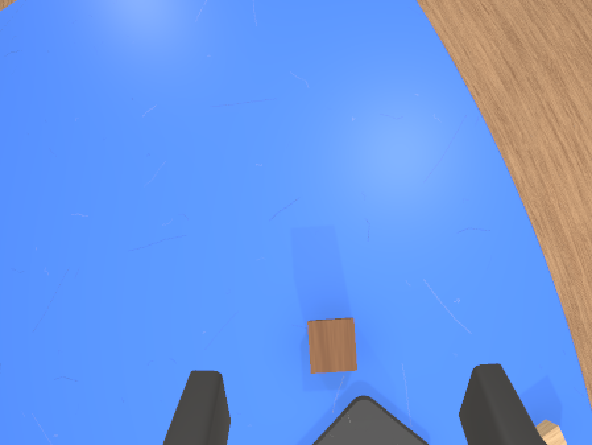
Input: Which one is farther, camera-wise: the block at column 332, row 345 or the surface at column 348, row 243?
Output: the surface at column 348, row 243
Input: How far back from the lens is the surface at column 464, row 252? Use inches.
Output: 12.5 in
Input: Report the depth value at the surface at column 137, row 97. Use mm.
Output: 372 mm
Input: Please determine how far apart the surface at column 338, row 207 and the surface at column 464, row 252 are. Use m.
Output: 0.104 m
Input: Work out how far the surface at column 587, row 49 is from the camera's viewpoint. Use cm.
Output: 132.7 cm
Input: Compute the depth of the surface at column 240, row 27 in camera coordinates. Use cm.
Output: 37.7 cm
